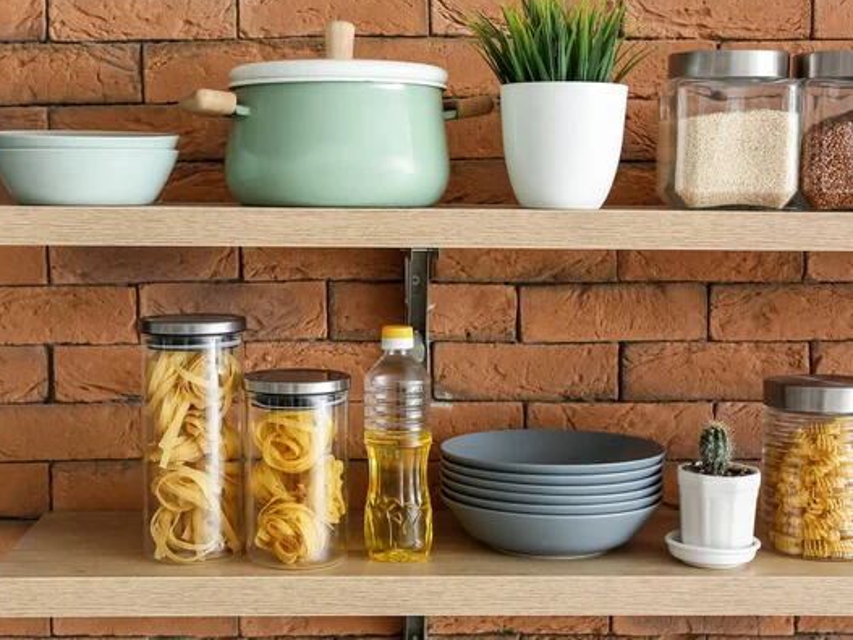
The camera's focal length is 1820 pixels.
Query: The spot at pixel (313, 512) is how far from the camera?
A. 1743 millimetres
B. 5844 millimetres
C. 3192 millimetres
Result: A
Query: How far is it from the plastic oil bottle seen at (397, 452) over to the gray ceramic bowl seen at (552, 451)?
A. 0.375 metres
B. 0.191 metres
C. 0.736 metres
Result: B
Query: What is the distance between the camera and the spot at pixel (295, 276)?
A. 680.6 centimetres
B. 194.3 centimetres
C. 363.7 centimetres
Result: B
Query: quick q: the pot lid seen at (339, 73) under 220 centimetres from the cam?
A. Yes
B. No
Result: A
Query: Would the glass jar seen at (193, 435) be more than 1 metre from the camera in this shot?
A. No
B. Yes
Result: B
